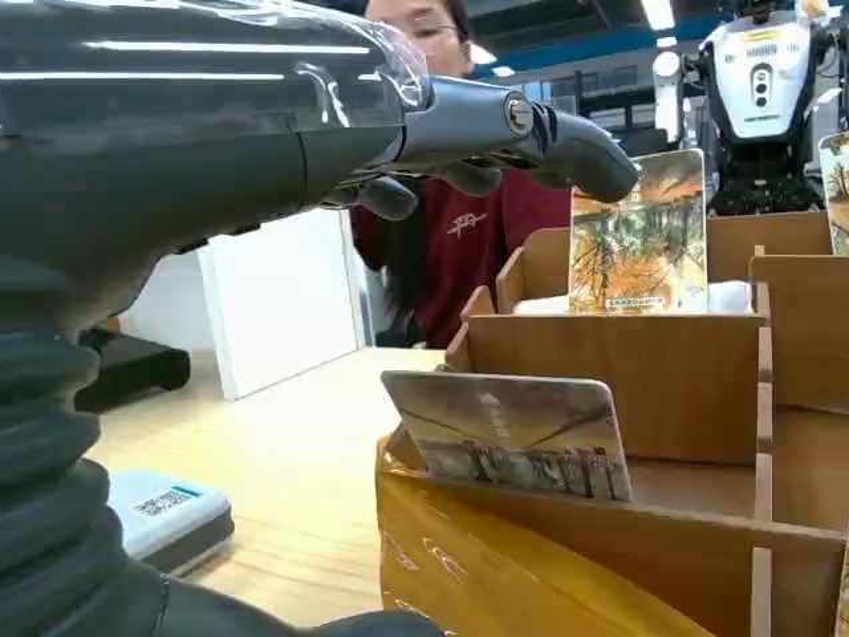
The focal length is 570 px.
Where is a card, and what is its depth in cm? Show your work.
Position in the image: (637, 259)
Endpoints: (572, 230), (705, 230)
Size in pixels = 705 - 572 = 133 px
Actual size ≈ 5.0 cm
Depth = focal length · actual size / size in pixels = 570 · 5.0 / 133 = 21.4 cm
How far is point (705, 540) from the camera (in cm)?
11.1
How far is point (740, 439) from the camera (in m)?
0.171
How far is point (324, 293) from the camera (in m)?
0.602
